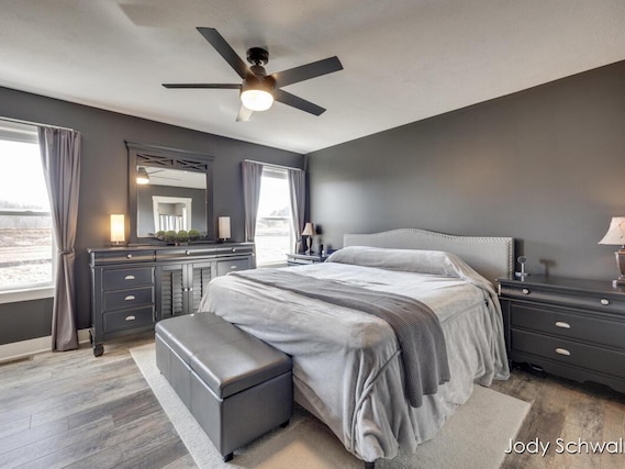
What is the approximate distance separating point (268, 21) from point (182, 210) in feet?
9.57

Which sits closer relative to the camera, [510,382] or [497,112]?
[510,382]

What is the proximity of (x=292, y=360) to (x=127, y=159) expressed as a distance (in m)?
3.43

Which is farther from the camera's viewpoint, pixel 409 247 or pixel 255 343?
pixel 409 247

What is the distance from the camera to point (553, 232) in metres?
3.02

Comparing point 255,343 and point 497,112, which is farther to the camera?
point 497,112

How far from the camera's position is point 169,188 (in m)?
4.02

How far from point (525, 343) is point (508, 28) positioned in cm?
259

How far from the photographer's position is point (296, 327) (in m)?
1.86

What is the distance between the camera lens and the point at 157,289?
3.39 m

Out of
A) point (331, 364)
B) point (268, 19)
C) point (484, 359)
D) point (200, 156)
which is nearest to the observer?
point (331, 364)

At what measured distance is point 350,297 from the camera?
7.03ft

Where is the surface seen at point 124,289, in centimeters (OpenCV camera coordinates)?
(-214, 63, 313)

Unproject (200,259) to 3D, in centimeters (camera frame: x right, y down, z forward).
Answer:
(-153, 34, 378)

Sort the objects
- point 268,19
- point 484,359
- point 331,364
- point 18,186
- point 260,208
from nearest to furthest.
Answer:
point 331,364, point 268,19, point 484,359, point 18,186, point 260,208

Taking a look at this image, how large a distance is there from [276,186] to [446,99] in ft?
10.2

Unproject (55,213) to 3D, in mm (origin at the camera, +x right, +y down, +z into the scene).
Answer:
(-2862, -232, 3027)

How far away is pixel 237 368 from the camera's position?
1.69 m

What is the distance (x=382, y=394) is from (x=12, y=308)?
3.81 metres

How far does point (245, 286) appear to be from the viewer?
2.61 meters

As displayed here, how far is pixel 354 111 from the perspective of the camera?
3651mm

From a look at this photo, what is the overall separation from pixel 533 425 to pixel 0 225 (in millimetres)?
5104

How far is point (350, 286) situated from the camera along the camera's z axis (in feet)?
8.61
